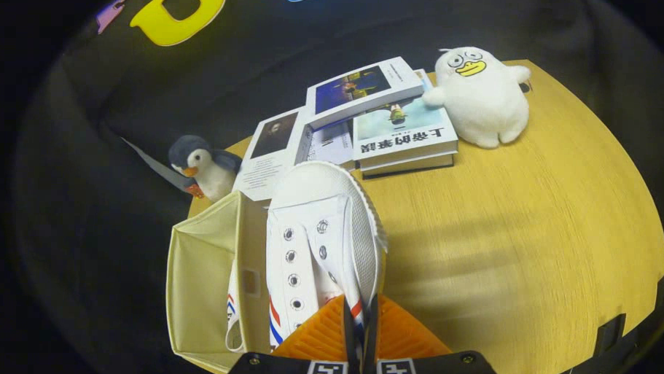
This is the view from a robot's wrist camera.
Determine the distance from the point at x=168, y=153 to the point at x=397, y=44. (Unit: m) ~1.018 metres
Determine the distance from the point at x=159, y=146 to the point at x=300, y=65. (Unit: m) ~0.724 metres
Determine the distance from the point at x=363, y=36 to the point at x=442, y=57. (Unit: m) ~0.338 metres
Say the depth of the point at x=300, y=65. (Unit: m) It's about 0.633 metres away.
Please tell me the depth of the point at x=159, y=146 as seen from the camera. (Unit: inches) Maybe 33.3 inches.
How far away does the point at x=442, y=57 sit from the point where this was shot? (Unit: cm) 32.5 centimetres or so.
